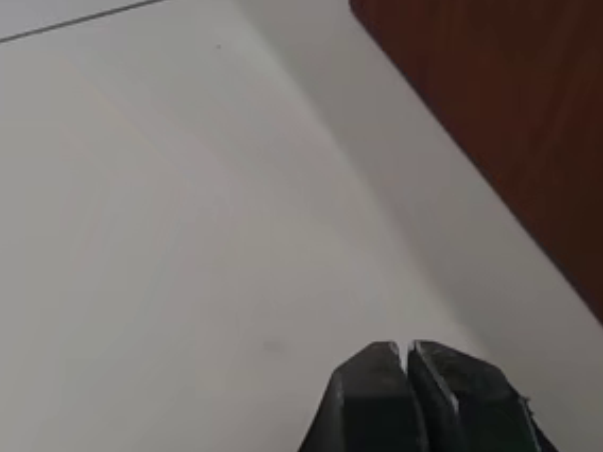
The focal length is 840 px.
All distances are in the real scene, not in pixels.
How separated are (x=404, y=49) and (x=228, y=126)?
0.040 m

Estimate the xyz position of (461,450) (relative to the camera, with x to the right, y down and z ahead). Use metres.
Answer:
(0.013, 0.018, 0.067)

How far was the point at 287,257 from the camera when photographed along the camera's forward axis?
15.2 cm

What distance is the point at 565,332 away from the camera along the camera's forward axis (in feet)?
0.466

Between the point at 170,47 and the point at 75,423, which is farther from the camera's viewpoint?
the point at 170,47

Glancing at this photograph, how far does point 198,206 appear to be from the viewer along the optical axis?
0.524 feet

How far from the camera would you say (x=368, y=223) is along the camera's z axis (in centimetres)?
15.7

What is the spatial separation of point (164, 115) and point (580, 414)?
100 millimetres

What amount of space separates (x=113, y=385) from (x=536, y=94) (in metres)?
0.084

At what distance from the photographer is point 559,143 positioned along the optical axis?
0.138m

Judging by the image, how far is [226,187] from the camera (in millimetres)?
163

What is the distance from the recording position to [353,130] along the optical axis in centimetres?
17.4

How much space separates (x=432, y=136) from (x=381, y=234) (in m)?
0.029

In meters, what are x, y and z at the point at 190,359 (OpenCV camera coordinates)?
(-0.018, 0.022, 0.137)

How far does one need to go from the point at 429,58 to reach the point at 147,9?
6.9 cm

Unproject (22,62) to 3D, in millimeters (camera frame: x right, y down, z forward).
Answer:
(-60, -35, 186)

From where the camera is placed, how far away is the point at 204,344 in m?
0.139

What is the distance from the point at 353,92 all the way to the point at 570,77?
0.060 m

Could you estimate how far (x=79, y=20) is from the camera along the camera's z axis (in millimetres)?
195
